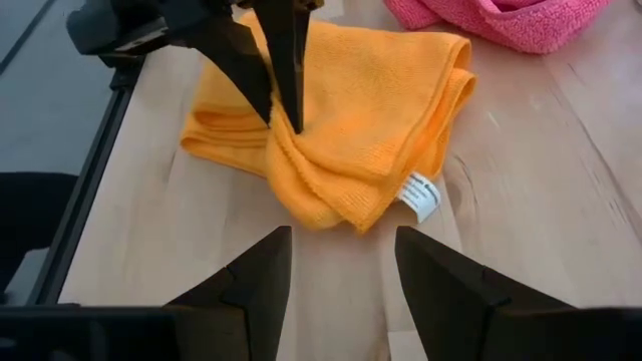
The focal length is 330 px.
Q: Who's closer to the camera, the spot at (470, 290) or the white care label seen at (423, 196)?
A: The spot at (470, 290)
Q: Quick one: depth of the spot at (536, 241)?
A: 17.2 centimeters
Q: Is the spot at (387, 134) at a shallower depth than the spot at (70, 112)?
A: Yep
Q: camera to the spot at (534, 24) distance pls
A: 21.3 centimeters
Q: distance the spot at (534, 24) and the white care label seen at (423, 196)
A: 14.4 centimeters
Q: Which object, the spot at (410, 262) or the spot at (330, 244), has more distance to the camera?
A: The spot at (330, 244)
Q: Measure how far the spot at (387, 134) and the spot at (410, 262) are from each other.
A: 10.4 centimeters
